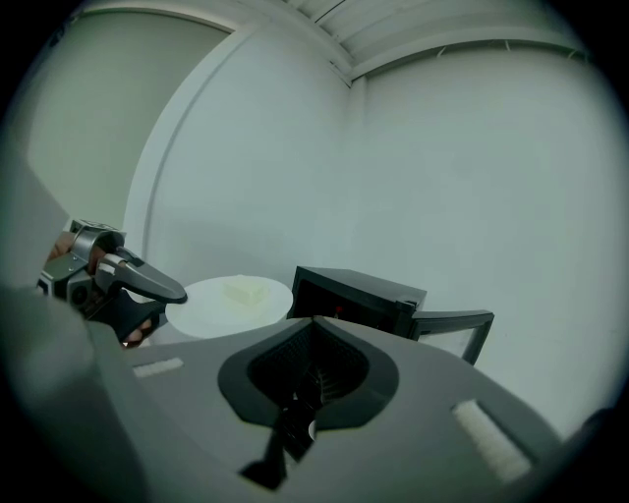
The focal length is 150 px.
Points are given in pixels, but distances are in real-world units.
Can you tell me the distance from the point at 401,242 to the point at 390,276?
16.9cm

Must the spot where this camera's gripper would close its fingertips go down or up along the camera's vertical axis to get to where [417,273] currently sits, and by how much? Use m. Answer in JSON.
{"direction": "down", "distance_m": 0.055}

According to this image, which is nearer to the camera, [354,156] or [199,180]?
[199,180]

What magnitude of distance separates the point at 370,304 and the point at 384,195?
0.622 m

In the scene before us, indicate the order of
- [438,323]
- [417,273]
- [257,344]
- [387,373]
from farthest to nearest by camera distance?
[417,273], [438,323], [257,344], [387,373]

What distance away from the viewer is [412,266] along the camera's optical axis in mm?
587

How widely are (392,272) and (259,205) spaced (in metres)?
0.687

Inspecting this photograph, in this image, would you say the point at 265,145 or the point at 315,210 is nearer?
the point at 265,145

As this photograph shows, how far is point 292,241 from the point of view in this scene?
2.565 ft

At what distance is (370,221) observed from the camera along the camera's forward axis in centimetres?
75.5

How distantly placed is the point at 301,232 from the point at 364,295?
0.563 metres

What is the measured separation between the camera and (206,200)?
48.9 centimetres

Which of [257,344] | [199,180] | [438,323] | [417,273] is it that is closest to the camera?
[257,344]

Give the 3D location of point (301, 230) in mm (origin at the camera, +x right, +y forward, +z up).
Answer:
(-79, 807, 102)

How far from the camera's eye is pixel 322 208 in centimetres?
88.3

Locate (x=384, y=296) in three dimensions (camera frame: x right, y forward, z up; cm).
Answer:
(15.2, 30.1, -10.4)

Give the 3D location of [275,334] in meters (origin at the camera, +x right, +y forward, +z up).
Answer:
(-0.024, 0.079, -0.051)

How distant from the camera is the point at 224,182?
520 millimetres

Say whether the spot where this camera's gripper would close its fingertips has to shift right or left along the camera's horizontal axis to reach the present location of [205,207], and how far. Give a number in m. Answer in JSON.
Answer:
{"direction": "left", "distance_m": 0.422}

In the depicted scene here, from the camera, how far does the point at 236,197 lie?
0.563 m

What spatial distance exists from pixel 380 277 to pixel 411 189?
0.456 meters

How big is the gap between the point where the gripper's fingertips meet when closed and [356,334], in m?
0.040

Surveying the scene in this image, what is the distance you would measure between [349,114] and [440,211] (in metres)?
0.980

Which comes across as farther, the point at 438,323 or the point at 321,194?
the point at 321,194

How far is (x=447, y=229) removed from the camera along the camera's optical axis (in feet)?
1.603

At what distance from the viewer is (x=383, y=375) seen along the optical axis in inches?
1.82

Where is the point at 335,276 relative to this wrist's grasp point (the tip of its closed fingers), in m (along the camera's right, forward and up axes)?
(0.069, 0.346, -0.033)
